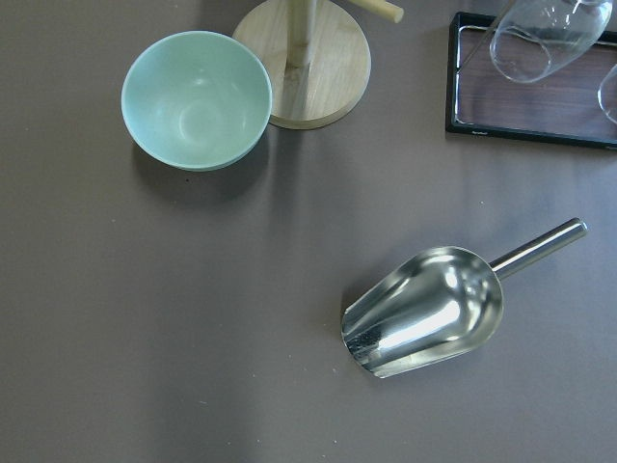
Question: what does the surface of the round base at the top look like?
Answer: light wood grain

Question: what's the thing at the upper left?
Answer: a pale green bowl

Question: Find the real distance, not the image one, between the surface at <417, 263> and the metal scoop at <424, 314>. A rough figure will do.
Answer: 5 cm

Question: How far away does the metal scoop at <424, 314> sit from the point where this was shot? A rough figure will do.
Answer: 41 cm

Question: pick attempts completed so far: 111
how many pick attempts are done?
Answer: 111 pick attempts have been completed.

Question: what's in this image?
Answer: A dark tabletop seen from above with a shiny metal scoop, a pale green bowl, a round wooden stand and a dark tray with clear glasses.

